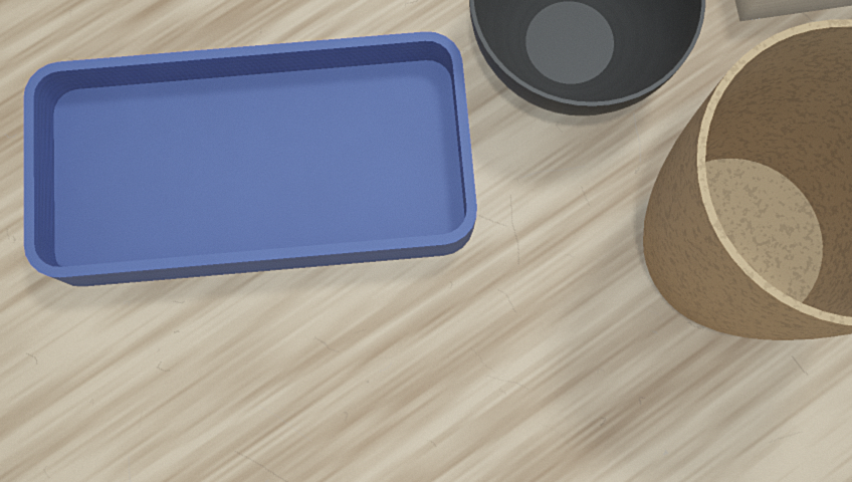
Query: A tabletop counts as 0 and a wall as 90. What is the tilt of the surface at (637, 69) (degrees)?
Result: 47°
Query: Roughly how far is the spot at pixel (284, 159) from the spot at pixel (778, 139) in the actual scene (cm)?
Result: 18.0 centimeters
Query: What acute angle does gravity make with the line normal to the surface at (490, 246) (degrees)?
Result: 0°
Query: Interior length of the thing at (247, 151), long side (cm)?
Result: 15.3 centimeters
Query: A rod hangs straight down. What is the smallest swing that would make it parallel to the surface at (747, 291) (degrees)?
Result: 0°
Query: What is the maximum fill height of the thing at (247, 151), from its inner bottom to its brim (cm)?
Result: 1.9 centimeters
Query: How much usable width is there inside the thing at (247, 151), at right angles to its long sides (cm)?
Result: 7.3 centimeters
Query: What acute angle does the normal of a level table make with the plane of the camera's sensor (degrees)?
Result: 79°
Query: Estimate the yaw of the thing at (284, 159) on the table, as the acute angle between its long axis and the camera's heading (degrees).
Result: 86°
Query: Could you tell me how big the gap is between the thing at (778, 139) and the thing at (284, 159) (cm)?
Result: 5.9 centimeters
